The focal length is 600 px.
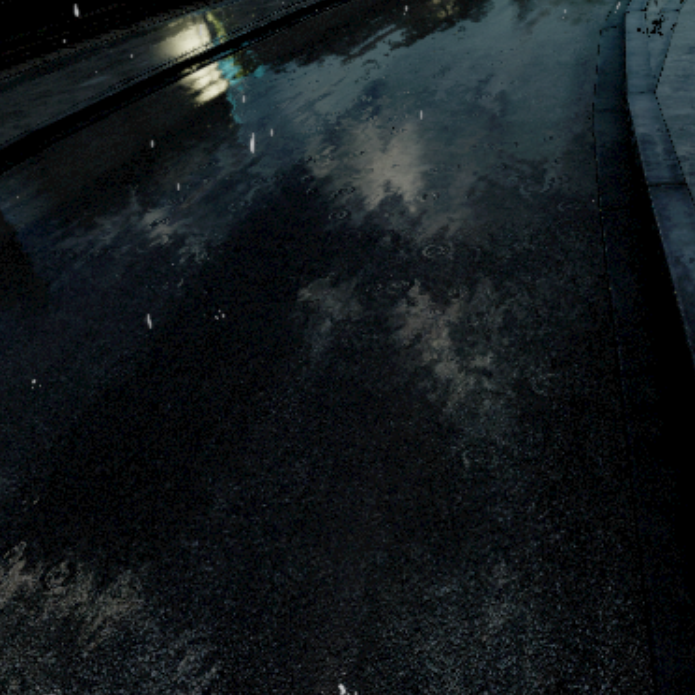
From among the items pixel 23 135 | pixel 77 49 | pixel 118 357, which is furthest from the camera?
pixel 77 49

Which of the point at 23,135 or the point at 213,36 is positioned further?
the point at 213,36

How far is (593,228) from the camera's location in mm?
5407

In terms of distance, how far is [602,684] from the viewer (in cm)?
265

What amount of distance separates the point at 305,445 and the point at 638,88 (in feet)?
20.5

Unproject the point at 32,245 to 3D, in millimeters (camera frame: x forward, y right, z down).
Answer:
(8210, -4196, -1398)

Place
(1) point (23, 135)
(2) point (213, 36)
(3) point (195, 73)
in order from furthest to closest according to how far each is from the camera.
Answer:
(2) point (213, 36) → (3) point (195, 73) → (1) point (23, 135)

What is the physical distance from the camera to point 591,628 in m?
2.83

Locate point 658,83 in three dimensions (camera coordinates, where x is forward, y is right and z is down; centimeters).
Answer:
(713, 395, -336)

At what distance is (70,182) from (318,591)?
29.8 ft

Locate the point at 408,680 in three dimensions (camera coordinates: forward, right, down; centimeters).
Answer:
(287, 29, 153)

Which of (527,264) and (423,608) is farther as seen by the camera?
(527,264)

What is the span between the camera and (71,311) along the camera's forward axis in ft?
21.3

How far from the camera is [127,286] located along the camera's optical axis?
21.8 feet

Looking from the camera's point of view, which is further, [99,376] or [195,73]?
[195,73]

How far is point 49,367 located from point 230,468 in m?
2.57

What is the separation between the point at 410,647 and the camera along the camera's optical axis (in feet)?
9.78

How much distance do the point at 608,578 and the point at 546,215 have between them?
3792 mm

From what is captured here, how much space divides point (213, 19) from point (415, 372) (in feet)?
67.5

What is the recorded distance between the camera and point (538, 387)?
405 cm

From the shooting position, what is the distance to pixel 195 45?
55.4 ft

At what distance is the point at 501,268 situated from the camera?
5.26 m

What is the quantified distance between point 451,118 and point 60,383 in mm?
6266
